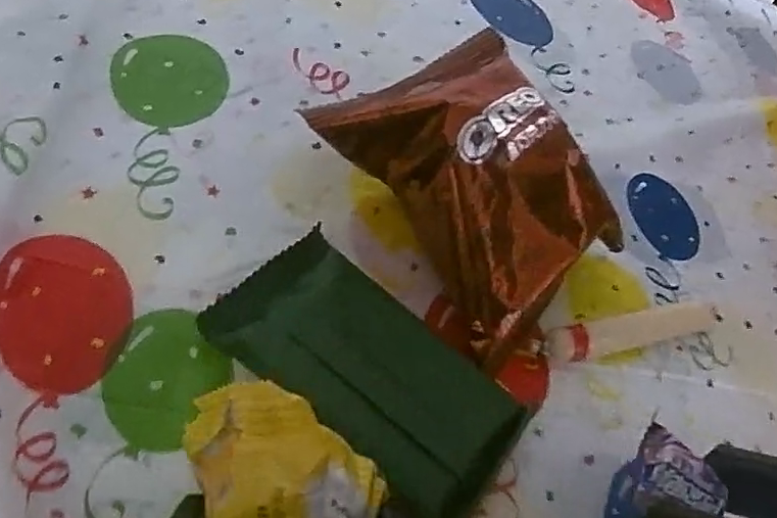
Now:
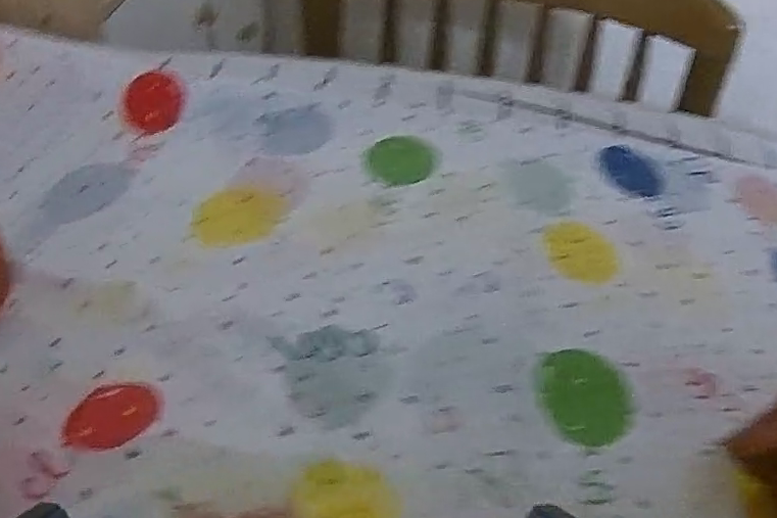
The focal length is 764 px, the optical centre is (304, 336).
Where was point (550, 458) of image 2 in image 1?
[103, 134]
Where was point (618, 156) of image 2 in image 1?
out of view
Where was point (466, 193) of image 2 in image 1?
out of view
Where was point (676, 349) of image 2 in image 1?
[305, 45]
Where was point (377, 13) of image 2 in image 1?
out of view
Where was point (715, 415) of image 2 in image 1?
hidden
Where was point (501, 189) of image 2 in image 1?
out of view
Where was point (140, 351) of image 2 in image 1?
out of view
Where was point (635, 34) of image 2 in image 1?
out of view
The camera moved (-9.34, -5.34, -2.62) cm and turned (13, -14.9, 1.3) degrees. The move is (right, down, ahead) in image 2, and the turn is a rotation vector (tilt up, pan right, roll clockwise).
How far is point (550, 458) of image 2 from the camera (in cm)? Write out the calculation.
In image 1: (103, 134)
Lens distortion: too large to triangulate
Estimated depth ≈ 27.1 cm
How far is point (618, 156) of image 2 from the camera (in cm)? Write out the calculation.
In image 1: out of view, so can't triangulate
Estimated depth ≈ 41.2 cm
